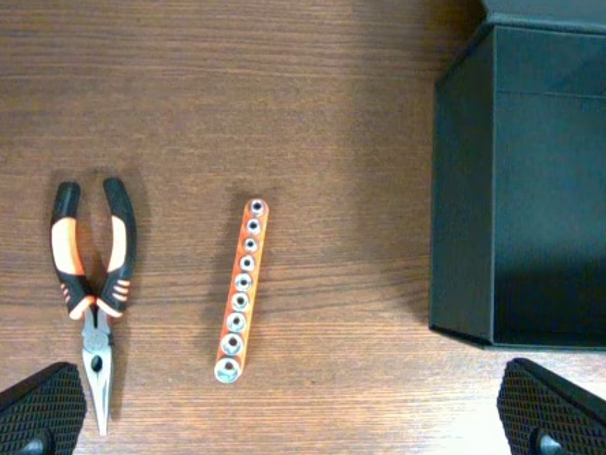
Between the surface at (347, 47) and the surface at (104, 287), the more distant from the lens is the surface at (347, 47).
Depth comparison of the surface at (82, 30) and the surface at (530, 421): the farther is the surface at (82, 30).
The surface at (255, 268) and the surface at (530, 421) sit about 22.5 centimetres from each other.
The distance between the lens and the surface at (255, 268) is 29.7 centimetres.
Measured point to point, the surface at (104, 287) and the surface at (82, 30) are 18.9 centimetres apart.
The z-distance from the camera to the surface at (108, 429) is 29.0 centimetres.
